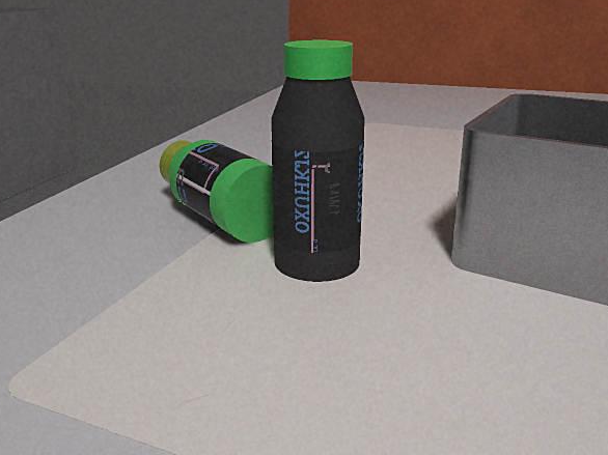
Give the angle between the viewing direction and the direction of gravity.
67°
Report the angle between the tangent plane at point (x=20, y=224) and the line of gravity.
90°
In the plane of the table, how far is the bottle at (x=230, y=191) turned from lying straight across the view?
53°
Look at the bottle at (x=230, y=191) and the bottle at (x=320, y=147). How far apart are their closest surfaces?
1.6 centimetres
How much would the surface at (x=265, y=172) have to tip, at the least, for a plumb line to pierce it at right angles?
90°
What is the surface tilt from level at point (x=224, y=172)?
37°
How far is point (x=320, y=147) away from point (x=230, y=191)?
6.5 centimetres
